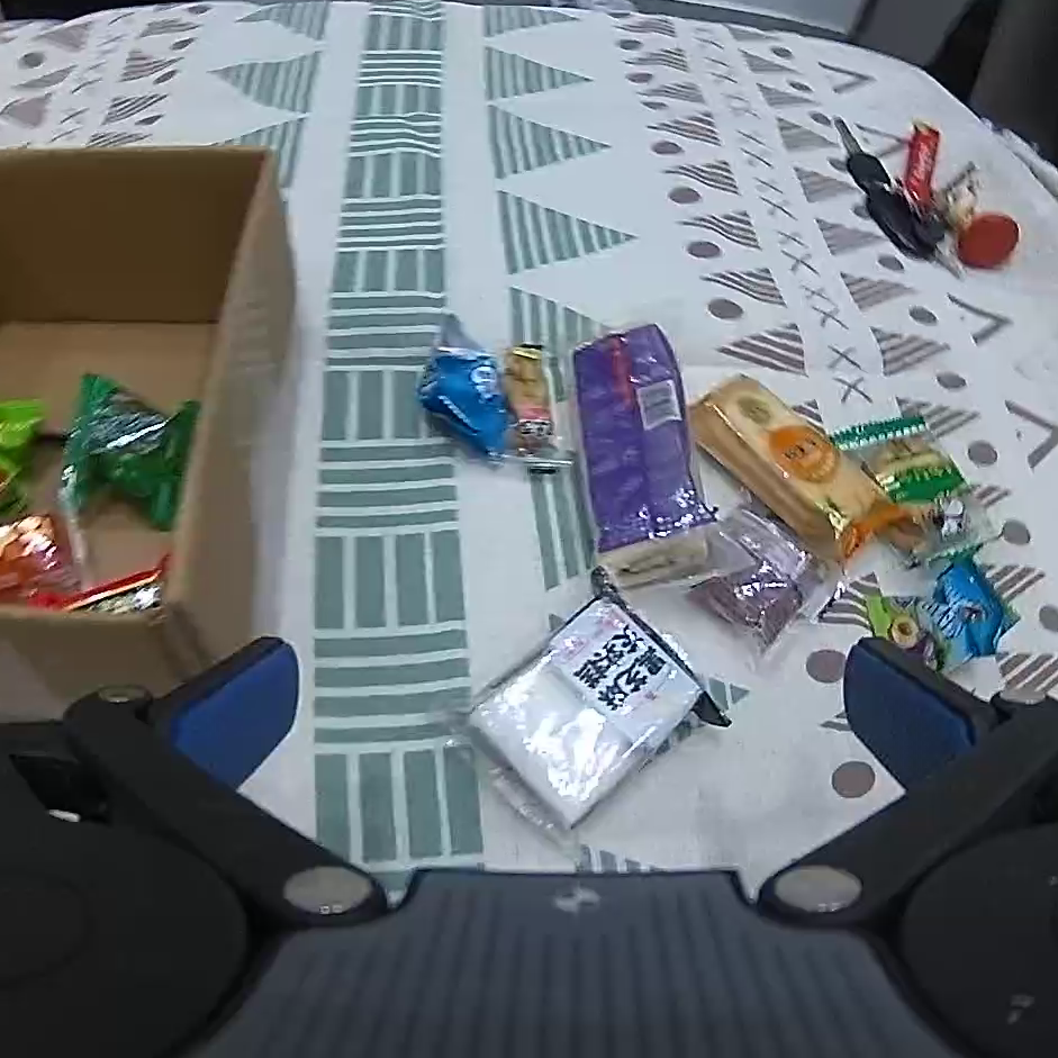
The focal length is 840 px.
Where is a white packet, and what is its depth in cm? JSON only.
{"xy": [591, 712], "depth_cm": 26.4}
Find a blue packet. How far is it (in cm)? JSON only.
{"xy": [462, 391], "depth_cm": 33.8}
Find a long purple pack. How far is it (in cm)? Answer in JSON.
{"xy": [635, 459], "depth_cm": 32.6}
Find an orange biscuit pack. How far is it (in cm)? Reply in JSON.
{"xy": [792, 462], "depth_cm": 34.1}
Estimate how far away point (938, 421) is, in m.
0.41
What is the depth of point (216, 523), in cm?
22.4
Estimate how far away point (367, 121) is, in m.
0.48
